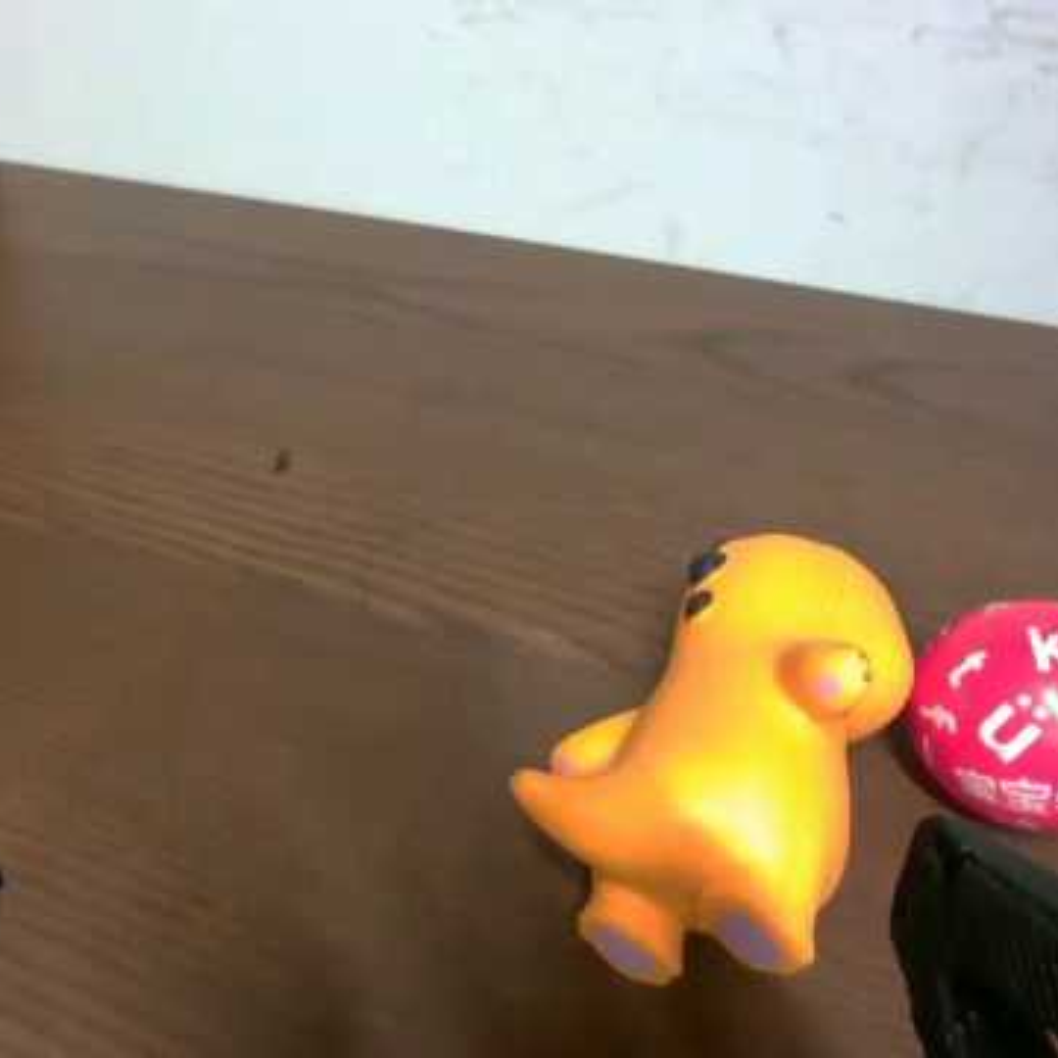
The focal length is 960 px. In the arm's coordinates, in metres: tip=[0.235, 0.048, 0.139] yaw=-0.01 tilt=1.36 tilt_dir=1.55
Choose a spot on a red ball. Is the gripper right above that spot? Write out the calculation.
Red ball: at (1038, 703)
Going straight down, the gripper lands: below the image
Error right in the image ≈ 0.163 m
Error up in the image ≈ 0.111 m
Image right, in the arm's axes = (cos(yaw), sin(yaw)) = (cos(-0.01), sin(-0.01)) = (1.000, -0.010)
Image up, in the arm's axes = (-sin(yaw), cos(yaw)) = (0.010, 1.000)
Move = error right * image right + error up * image up = 0.163 * (1.000, -0.010) + 0.111 * (0.010, 1.000) = (0.164, 0.109) m
Target = tip + move = (0.235, 0.048) + (0.164, 0.109) = (0.399, 0.157) m
Distance to move = sqrt(0.164^2 + 0.109^2) = 0.197 m
Lined up (within 0.02 m)? 0.197 >= 0.02, so no
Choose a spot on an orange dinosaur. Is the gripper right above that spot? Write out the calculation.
Orange dinosaur: at (692, 797)
Going straight down, the gripper lands: below the image
Error right in the image ≈ 0.062 m
Error up in the image ≈ 0.075 m
Image right, in the arm's axes = (cos(yaw), sin(yaw)) = (cos(-0.01), sin(-0.01)) = (1.000, -0.010)
Image up, in the arm's axes = (-sin(yaw), cos(yaw)) = (0.010, 1.000)
Move = error right * image right + error up * image up = 0.062 * (1.000, -0.010) + 0.075 * (0.010, 1.000) = (0.063, 0.074) m
Target = tip + move = (0.235, 0.048) + (0.063, 0.074) = (0.298, 0.122) m
Distance to move = sqrt(0.063^2 + 0.074^2) = 0.097 m
Lined up (within 0.02 m)? 0.097 >= 0.02, so no
